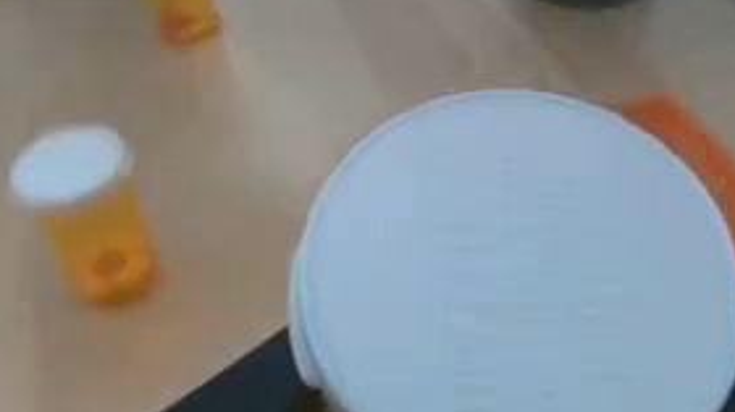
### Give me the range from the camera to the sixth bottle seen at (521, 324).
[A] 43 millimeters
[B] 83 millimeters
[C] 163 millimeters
B

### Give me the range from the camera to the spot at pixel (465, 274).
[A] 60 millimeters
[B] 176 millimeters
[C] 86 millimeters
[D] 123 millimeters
C

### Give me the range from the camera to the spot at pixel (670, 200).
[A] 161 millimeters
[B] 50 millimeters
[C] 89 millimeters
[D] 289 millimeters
C

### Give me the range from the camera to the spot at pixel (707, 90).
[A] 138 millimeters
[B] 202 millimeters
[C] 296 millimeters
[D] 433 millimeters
D

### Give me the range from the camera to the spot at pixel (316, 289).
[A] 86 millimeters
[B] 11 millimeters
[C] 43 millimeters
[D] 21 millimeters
A

